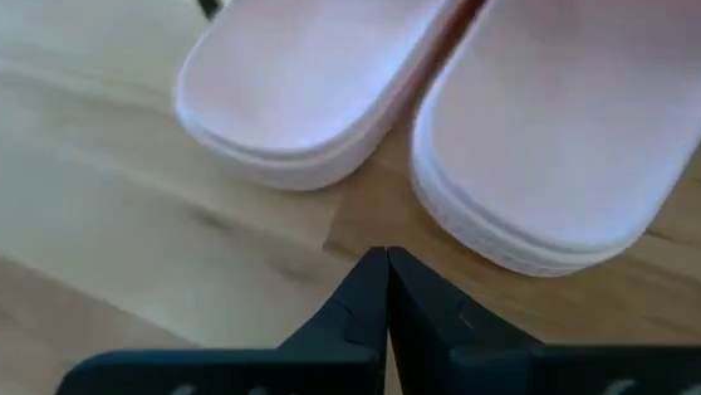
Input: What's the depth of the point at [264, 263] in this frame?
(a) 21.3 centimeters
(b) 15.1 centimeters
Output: b
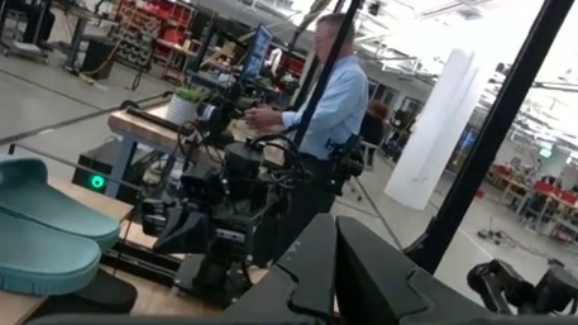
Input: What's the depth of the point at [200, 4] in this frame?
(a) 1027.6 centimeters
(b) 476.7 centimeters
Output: b
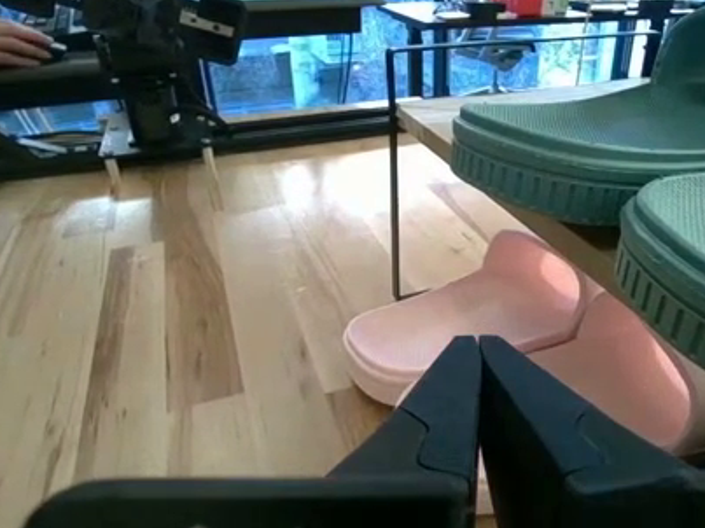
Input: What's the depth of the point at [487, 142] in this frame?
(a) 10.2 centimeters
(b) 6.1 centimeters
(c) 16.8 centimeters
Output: c
